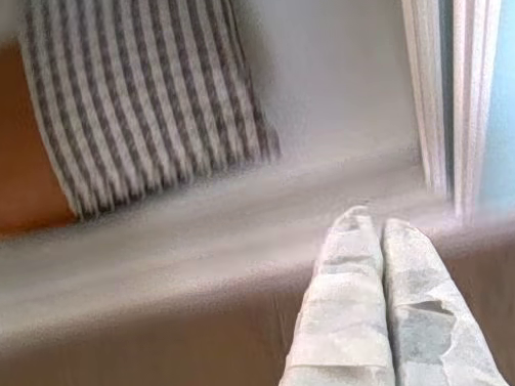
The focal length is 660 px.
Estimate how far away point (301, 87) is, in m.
0.773
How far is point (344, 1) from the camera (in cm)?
78.6
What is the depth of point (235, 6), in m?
0.772
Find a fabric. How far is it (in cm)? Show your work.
Position in the image: (149, 116)
Edge pixels: (31, 86), (234, 27)
Apparent size = sqrt((234 - 31)^2 + (86 - 27)^2) = 211 px
True size ≈ 22.6 cm
Depth = focal length * true size / apparent size = 660 * 22.6 / 211 = 70.7 cm
